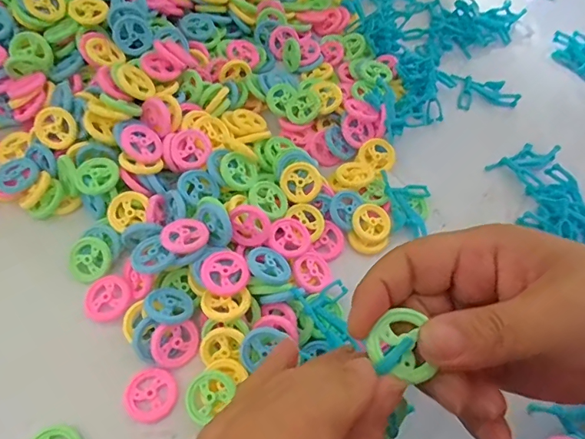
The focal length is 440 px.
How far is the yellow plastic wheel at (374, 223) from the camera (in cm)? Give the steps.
Edges: (371, 203), (371, 243)
Actual span ≈ 3.0 cm
Span in pixels = 243 - 203 = 40 px
Distance from the camera = focal length × actual span / span in pixels = 440 × 3.0 / 40 = 33.0 cm
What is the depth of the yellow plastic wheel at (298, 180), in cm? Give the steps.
Edges: (279, 182), (323, 182)
Actual span ≈ 3.2 cm
Span in pixels = 323 - 279 = 44 px
Distance from the camera = focal length × actual span / span in pixels = 440 × 3.2 / 44 = 32.0 cm
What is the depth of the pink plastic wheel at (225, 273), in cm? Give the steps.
Edges: (199, 273), (250, 274)
Actual span ≈ 3.2 cm
Span in pixels = √((250 - 199)² + (274 - 273)²) = 51 px
Distance from the camera = focal length × actual span / span in pixels = 440 × 3.2 / 51 = 27.6 cm
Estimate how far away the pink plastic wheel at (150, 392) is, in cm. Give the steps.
Edges: (150, 367), (150, 423)
Actual span ≈ 3.3 cm
Span in pixels = 423 - 367 = 56 px
Distance from the camera = focal length × actual span / span in pixels = 440 × 3.3 / 56 = 25.9 cm
